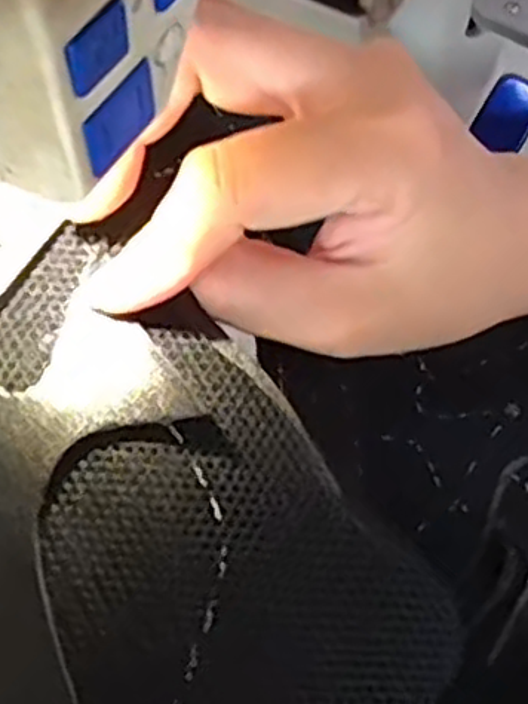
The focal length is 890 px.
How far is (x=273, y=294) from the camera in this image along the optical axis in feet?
0.662

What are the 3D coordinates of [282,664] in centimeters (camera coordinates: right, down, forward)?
(0.5, 6.0, 19.1)

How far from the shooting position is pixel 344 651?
7.52 inches

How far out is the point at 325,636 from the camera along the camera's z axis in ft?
0.629

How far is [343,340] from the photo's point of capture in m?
0.205

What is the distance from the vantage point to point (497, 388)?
32.6 centimetres

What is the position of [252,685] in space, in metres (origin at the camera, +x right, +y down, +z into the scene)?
(-0.001, 0.064, 0.190)

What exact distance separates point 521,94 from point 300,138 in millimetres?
319

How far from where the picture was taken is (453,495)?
0.313m

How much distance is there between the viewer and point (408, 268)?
19.6cm

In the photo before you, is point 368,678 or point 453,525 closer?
point 368,678

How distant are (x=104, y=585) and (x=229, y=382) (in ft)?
0.150

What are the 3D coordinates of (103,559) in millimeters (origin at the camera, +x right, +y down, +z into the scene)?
(-30, 39, 192)

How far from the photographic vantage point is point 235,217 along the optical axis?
178 millimetres

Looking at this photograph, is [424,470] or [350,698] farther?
[424,470]

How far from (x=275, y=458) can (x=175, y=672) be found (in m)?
0.043

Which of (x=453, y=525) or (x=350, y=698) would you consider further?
(x=453, y=525)

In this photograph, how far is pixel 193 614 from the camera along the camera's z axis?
191mm

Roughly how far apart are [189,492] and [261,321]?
0.128 ft

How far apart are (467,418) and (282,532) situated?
14.5cm

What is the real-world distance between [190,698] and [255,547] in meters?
0.029
